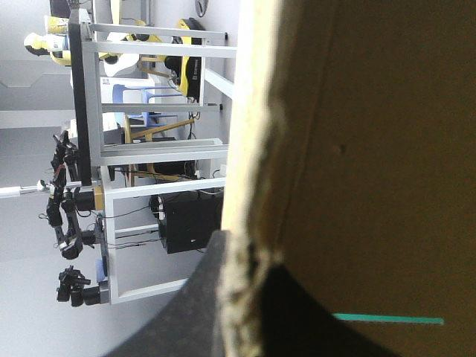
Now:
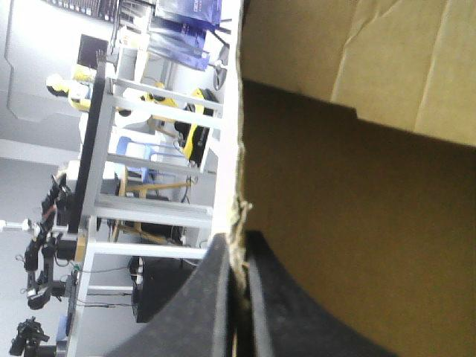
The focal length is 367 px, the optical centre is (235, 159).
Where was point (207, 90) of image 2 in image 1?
[191, 19]
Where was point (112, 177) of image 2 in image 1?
[115, 127]
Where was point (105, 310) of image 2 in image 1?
[136, 248]
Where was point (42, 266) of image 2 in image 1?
[66, 220]
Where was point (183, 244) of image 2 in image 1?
[197, 177]
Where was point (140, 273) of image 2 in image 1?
[161, 210]
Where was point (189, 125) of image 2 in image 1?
[179, 58]
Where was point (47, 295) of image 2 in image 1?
[80, 245]
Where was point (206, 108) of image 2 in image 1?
[193, 38]
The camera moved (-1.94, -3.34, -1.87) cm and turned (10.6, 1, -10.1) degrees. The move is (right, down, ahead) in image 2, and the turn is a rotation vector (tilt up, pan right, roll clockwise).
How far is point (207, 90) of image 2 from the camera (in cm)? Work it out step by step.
Match in image 1: (191, 19)
Lens distortion: small
Corrected for the turn = (191, 19) rotated by (-10.6, -1, 10.1) degrees = (205, 86)
Disparity in y = 86 - 90 = -4 px, too small to triangulate
Depth ≈ 371.9 cm
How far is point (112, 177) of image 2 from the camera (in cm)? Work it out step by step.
Match in image 1: (115, 127)
Lens distortion: small
Corrected for the turn = (115, 127) rotated by (-10.6, -1, 10.1) degrees = (110, 174)
Disparity in y = 174 - 177 = -3 px, too small to triangulate
Depth ≈ 357.4 cm
